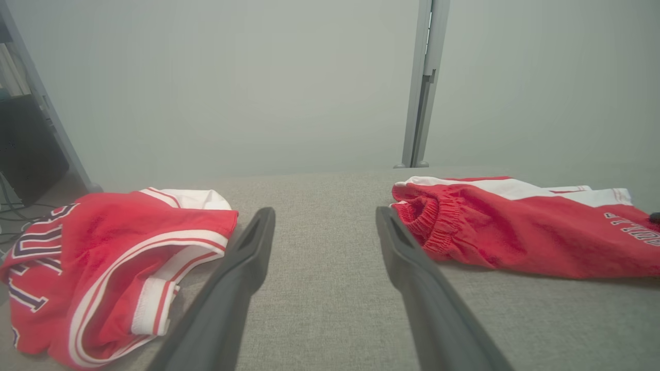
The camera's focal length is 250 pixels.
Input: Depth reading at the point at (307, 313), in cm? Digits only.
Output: 20.5
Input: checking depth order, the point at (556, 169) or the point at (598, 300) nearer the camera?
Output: point at (598, 300)
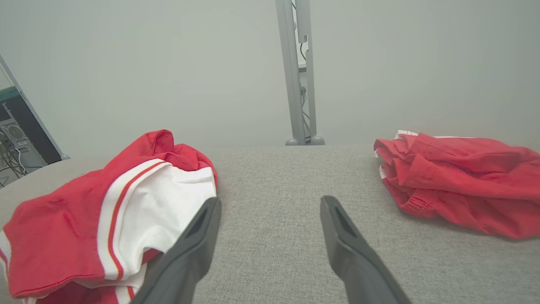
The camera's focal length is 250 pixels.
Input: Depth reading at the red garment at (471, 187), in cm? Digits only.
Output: 18.3
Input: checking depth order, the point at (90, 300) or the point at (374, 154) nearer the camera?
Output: point at (90, 300)
